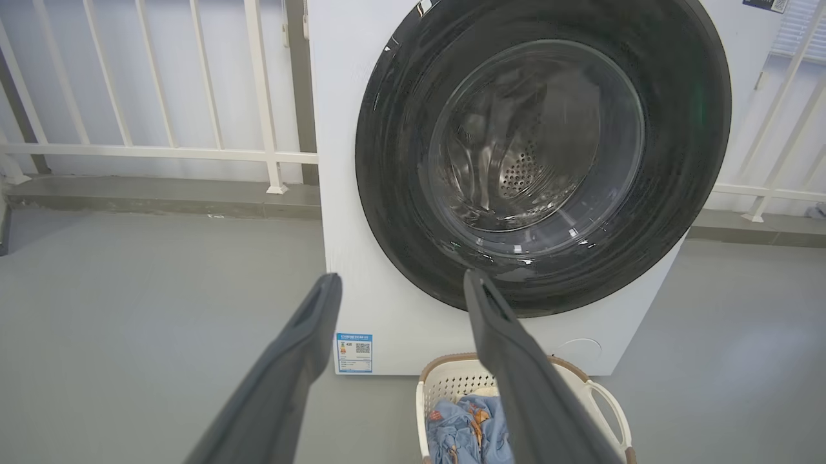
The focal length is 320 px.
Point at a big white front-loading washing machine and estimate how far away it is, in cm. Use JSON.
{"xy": [523, 116], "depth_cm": 43.3}
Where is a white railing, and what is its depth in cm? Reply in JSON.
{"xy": [271, 155], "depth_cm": 106.2}
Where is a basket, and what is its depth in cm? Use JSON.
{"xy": [454, 376], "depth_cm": 52.6}
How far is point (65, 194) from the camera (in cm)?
106.5
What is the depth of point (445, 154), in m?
0.439
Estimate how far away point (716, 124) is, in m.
0.358
